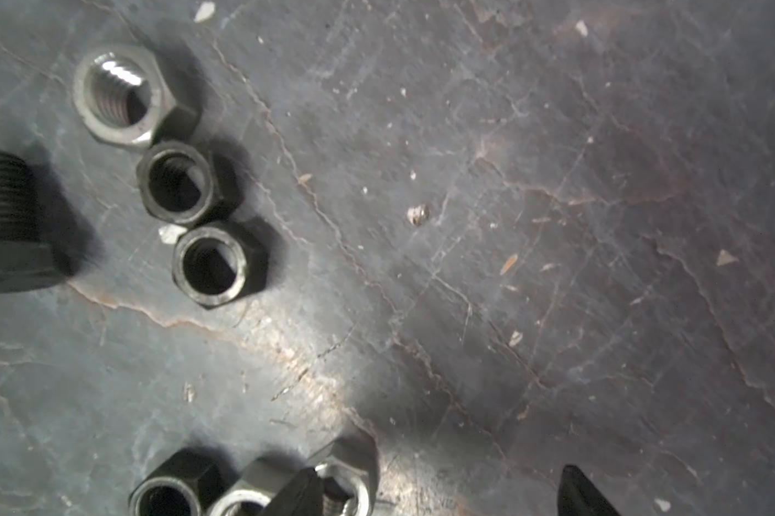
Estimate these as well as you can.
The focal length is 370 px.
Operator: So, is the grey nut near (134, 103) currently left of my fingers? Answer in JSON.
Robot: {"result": true}
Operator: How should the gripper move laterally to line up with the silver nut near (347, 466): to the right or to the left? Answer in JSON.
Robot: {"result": "left"}
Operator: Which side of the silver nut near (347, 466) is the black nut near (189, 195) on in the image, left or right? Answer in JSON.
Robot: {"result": "left"}
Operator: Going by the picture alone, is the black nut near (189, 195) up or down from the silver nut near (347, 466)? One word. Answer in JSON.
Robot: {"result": "up"}
